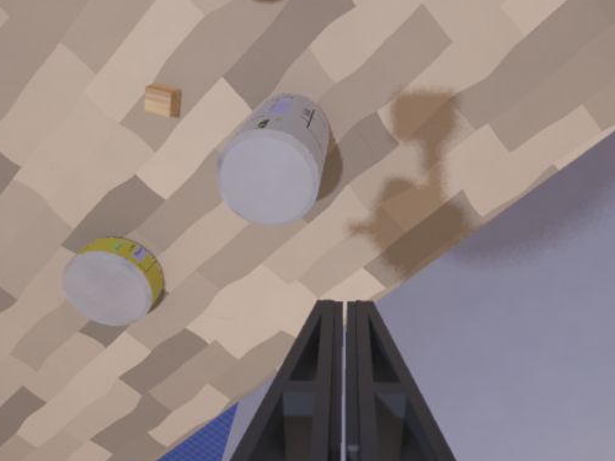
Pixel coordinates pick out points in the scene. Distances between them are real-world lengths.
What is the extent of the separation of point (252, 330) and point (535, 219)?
20.73 inches

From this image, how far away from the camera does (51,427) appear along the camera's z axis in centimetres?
60.0

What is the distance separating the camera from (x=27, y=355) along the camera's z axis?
1.798ft

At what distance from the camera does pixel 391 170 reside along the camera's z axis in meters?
0.405

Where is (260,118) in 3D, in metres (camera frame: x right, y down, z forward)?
(-0.031, -0.074, 0.307)

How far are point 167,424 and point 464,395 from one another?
38.2 centimetres

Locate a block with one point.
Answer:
(161, 100)

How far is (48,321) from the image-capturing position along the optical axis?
1.712 ft

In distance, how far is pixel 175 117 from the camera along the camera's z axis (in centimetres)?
40.4

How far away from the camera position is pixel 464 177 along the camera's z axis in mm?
402

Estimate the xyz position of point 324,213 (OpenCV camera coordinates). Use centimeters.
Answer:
(1.6, -1.6, 43.1)

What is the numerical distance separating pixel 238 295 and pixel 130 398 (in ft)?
0.675

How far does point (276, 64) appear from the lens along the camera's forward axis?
0.375m

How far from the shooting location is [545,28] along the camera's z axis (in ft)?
1.118

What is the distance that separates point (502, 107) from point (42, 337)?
0.528 meters

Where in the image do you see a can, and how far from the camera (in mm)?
(274, 161), 284 mm
